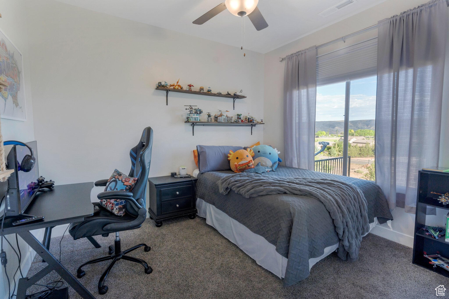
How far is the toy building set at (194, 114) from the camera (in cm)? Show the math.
Endpoints: (186, 110), (202, 110)
Physical span ≈ 25.0 cm
Apparent span = 202 - 186 = 16 px
Focal length ≈ 200 px
Depth = focal length × physical span / apparent span = 200 × 25.0 / 16 = 312.5 cm
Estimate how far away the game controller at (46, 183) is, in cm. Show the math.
Endpoints: (37, 182), (54, 182)
Physical span ≈ 16.7 cm
Apparent span = 54 - 37 = 17 px
Depth = focal length × physical span / apparent span = 200 × 16.7 / 17 = 196.5 cm
